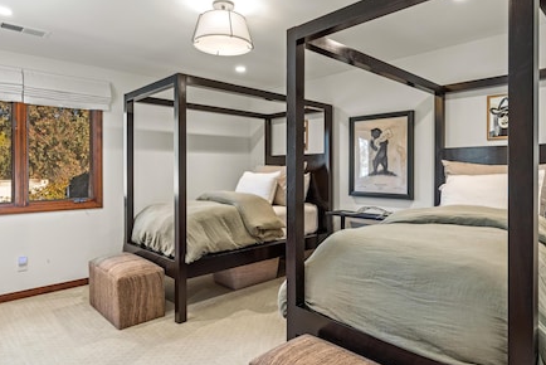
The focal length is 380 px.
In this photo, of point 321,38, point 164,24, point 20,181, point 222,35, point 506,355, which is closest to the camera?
point 506,355

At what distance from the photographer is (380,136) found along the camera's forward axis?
397 cm

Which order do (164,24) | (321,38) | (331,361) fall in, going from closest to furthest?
(331,361) < (321,38) < (164,24)

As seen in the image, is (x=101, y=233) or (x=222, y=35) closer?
(x=222, y=35)

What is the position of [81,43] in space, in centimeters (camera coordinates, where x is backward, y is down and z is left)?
(-350, -122, 168)

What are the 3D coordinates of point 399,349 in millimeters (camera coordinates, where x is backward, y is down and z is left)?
(-1528, 694, -528)

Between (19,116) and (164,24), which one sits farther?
(19,116)

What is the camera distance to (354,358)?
5.00 feet

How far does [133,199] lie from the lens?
4367 mm

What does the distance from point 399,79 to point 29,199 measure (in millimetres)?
3673

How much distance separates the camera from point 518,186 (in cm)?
111

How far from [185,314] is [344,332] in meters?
1.73

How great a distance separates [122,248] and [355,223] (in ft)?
8.54

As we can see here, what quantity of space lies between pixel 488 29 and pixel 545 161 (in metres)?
1.16

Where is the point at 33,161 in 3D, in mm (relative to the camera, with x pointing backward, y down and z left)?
(-3957, -201, 2379)

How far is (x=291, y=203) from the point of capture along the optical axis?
1.93m

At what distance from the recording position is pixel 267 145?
530cm

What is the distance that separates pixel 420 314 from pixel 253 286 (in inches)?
106

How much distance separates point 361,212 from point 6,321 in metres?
3.23

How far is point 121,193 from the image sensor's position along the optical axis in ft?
14.7

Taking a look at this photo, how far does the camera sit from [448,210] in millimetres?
2105

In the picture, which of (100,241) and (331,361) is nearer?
(331,361)

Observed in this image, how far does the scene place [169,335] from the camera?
2.84 meters
